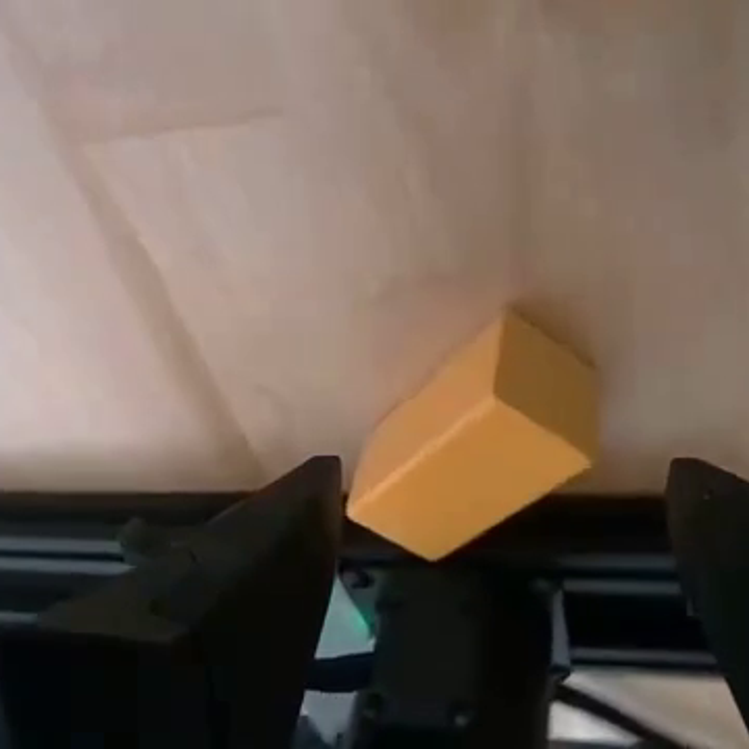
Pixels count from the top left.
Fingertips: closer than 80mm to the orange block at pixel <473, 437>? Yes.
